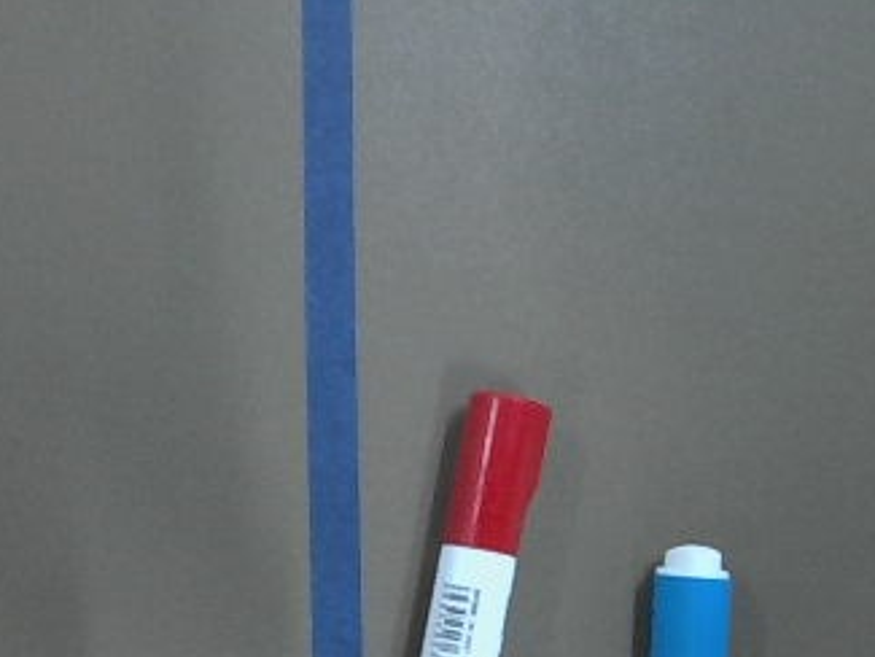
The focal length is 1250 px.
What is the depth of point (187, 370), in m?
0.24
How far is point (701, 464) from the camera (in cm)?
26.8
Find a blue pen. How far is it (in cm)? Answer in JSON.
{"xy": [690, 588], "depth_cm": 25.2}
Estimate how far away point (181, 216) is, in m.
0.24
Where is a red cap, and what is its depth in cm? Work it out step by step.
Position in the image: (504, 429)
Opposite edges: (483, 547), (513, 396)
Apparent size = sqrt((513 - 483)**2 + (547 - 396)**2) = 154 px
Real size ~ 3.0 cm
Distance from the camera = focal length * real size / apparent size = 1250 * 3.0 / 154 = 24.4 cm
